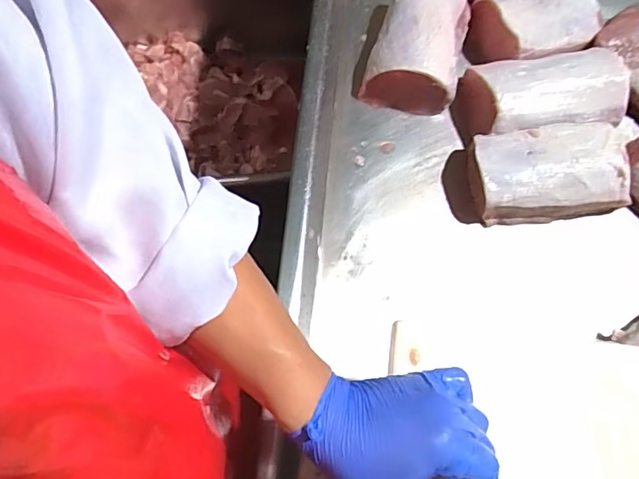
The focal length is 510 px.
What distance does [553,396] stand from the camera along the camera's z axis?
0.547 m

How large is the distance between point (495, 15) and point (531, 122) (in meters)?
0.160

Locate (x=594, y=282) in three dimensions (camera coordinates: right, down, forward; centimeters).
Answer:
(32.2, 5.0, 60.2)

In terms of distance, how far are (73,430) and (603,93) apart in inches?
25.98

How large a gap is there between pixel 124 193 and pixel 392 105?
46.4 cm

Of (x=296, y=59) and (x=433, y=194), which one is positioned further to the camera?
(x=296, y=59)

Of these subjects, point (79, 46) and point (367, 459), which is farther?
point (367, 459)

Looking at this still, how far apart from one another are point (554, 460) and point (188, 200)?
44.2cm

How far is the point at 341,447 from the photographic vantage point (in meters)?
0.309

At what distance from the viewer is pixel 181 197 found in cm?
31.9

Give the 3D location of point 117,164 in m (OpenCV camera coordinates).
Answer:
(-0.114, -0.042, 0.293)

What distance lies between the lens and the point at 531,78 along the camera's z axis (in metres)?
0.632

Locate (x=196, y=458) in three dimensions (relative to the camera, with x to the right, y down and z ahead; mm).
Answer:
(-79, 142, 333)

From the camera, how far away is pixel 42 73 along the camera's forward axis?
254 millimetres

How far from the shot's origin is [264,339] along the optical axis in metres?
0.323

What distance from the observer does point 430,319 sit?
23.15 inches

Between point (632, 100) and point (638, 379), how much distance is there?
1.175 ft

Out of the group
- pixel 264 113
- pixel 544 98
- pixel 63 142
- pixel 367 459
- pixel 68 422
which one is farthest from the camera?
pixel 264 113

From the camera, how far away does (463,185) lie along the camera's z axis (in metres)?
0.637

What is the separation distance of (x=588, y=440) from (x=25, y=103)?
568 mm

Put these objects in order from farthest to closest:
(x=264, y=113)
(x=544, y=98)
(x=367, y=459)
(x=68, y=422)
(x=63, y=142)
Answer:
(x=264, y=113) > (x=544, y=98) > (x=367, y=459) > (x=63, y=142) > (x=68, y=422)

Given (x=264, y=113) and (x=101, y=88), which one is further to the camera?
(x=264, y=113)

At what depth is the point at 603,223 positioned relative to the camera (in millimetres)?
627
